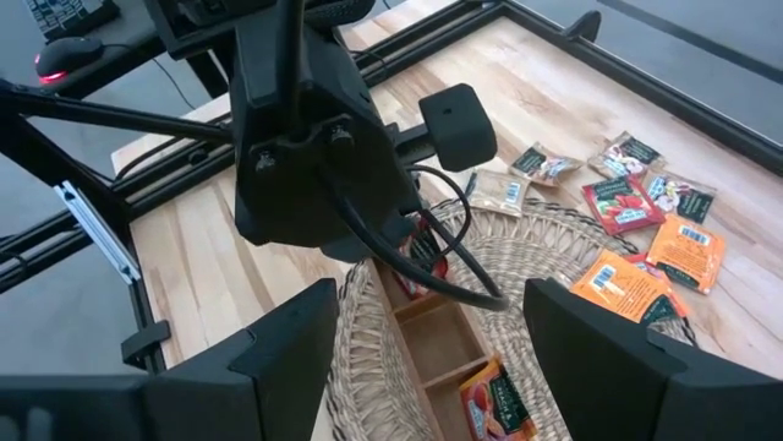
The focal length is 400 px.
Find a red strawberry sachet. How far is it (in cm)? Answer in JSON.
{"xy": [624, 208], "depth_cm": 46.6}
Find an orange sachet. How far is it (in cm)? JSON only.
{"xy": [686, 252], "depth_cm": 42.6}
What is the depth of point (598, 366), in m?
0.074
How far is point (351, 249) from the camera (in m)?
0.227
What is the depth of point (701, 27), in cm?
180.8
